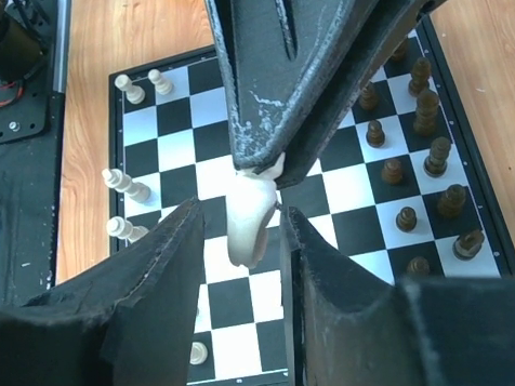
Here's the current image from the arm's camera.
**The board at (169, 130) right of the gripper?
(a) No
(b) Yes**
(a) No

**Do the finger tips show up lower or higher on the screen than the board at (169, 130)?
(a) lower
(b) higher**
(a) lower

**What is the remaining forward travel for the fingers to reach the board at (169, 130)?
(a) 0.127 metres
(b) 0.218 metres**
(b) 0.218 metres

